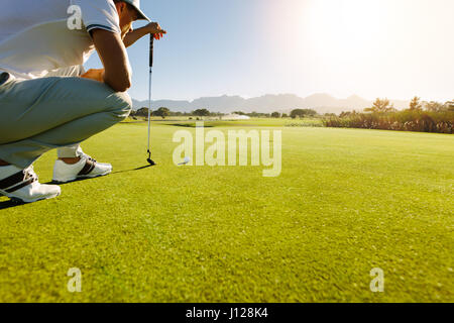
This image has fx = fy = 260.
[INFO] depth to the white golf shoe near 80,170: 117.5 centimeters.
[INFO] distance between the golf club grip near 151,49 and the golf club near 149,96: 31.4 centimeters.
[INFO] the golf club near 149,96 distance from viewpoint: 184.4 centimeters.
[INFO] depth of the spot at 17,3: 82.7 centimeters.
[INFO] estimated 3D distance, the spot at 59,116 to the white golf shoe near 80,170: 34.6 centimeters.
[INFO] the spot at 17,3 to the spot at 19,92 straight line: 28.3 centimeters.
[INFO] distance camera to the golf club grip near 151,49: 177.3 centimeters.
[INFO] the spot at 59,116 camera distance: 90.3 centimeters.
